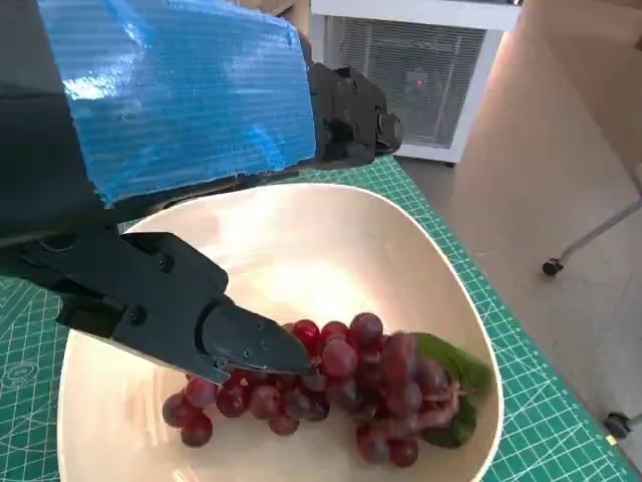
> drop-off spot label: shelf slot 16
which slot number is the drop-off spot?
slot 16
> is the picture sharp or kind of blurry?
it's mostly clear, though a bit soft with some blur around the grapes on the right.
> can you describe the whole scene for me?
a cream-colored bowl with red grapes and a green leafy item sits on a green cutting mat with a white grid. a dark gripper partly wrapped in blue tape comes in from the left. behind it there's a grey floor, a white-framed cabinet with a mesh-like front, and a few caster wheels on the right.
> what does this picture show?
a black gripper with blue tape on it is reaching over a pale bowl that holds a bunch of red grapes and something green and leafy.
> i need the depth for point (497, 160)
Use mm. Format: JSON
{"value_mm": 1472}
